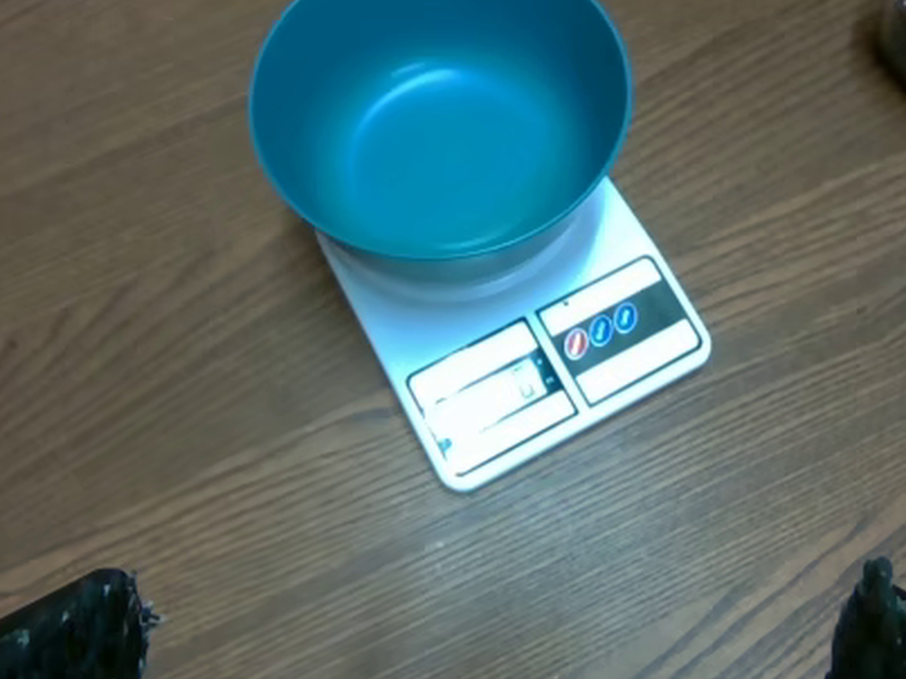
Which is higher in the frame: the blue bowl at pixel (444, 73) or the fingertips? the blue bowl at pixel (444, 73)
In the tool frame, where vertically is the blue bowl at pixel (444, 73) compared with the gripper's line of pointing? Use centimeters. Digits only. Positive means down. -3.6
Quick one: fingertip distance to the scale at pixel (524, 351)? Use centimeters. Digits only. 27.1
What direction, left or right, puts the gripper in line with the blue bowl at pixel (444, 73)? left
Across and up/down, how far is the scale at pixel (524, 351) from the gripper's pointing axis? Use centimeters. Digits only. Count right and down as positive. 1.3, 8.7
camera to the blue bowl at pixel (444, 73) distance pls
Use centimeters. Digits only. 39.1
